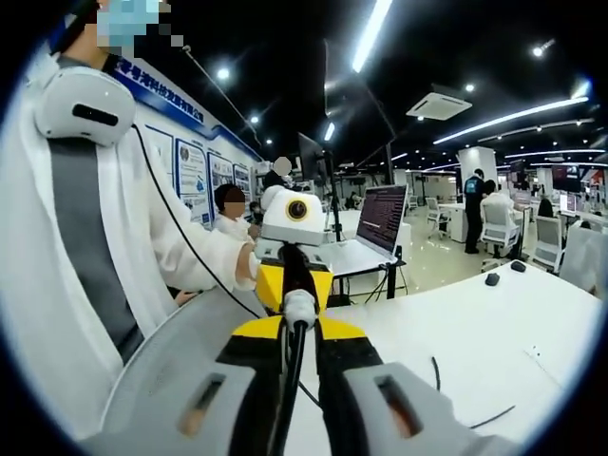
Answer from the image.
1. Of the point at [368, 73] and the point at [185, 370], which has the smaller depth?
point at [185, 370]
2. What's the depth of the point at [397, 351] in this frame? Answer in centimetres. No need to be exact. Digits only.
38
3. is the point at [312, 237] nearer to camera compared to the point at [408, 277]
Return a boolean.
True
4. Does the point at [451, 233] or the point at [370, 118] sit farther from the camera?
point at [451, 233]
5. What is the direct line distance between the point at [312, 237] and the point at [368, 73]? Answer in centimetres. No need to be exact. Digits only.
290
